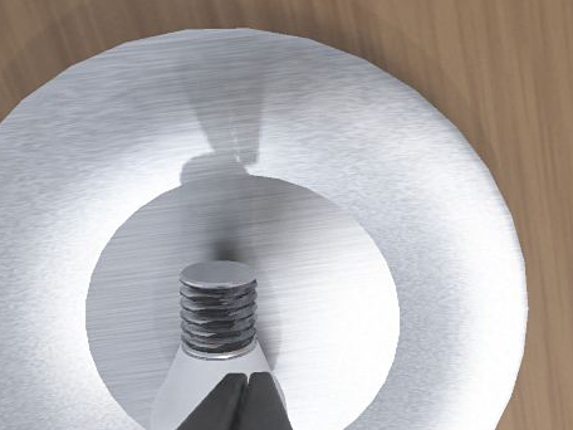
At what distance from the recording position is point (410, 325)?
18.7cm

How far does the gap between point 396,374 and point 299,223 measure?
0.076 m

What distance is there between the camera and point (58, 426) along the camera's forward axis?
0.190m

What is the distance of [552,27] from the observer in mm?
171

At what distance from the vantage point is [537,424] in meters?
0.203

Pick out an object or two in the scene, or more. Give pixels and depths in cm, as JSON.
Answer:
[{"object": "bulb", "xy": [210, 341], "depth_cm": 15.4}, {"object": "plate", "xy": [264, 189], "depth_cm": 17.9}]

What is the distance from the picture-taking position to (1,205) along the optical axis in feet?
0.557

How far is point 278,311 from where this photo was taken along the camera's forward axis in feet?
0.617

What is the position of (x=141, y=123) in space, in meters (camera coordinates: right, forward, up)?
(-0.048, 0.167, 0.030)

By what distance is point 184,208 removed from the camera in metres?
0.180

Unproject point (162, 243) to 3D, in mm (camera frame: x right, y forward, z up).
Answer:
(-46, 183, -11)

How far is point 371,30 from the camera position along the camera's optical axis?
0.564ft
